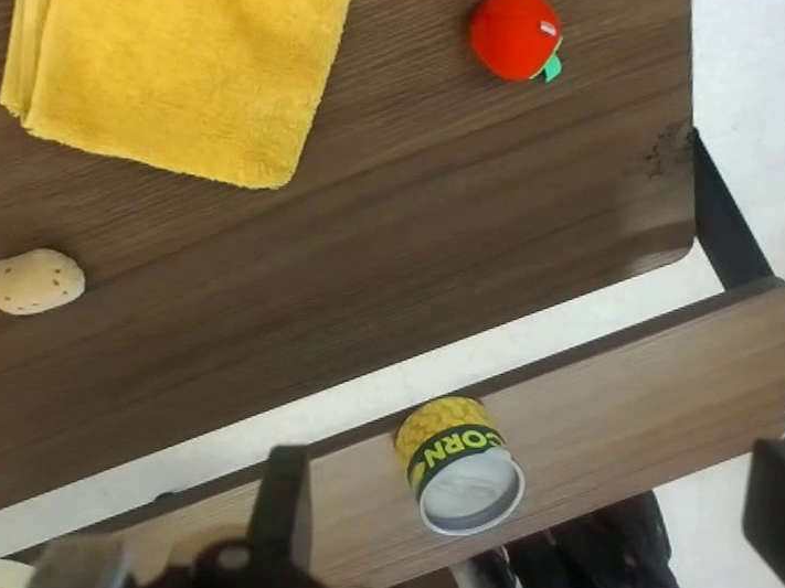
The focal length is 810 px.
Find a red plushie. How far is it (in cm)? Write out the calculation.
Position in the image: (515, 29)
Edge pixels: (470, 33), (561, 33)
Span in the image = 561 - 470 = 91 px
True span ≈ 5.5 cm
Depth = focal length × true span / span in the image = 810 × 5.5 / 91 = 49.0 cm
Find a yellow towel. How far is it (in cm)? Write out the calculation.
Position in the image: (167, 76)
Edge pixels: (2, 87), (324, 87)
Span in the image = 324 - 2 = 322 px
True span ≈ 18.1 cm
Depth = focal length × true span / span in the image = 810 × 18.1 / 322 = 45.5 cm
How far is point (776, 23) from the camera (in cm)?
123.1
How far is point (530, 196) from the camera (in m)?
0.580
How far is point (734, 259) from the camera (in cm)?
58.8
